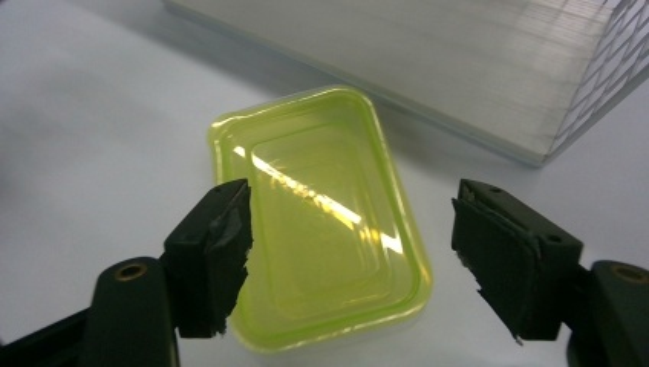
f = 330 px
Operator: How much distance separates the camera from the spot at pixel 596,127? Round it.
Robot: It's about 25 cm away.
Operator: How much distance separates the camera from the spot at pixel 437,347? Round it.
Robot: It's about 21 cm away.
Operator: How much distance separates the camera from the container at 322,222? Round it.
Robot: It's about 21 cm away.
Operator: How much distance separates the camera from the spot at pixel 397,104? Round it.
Robot: It's about 27 cm away.
Operator: How much distance separates the camera from the spot at pixel 32,101? Round it.
Robot: It's about 32 cm away.
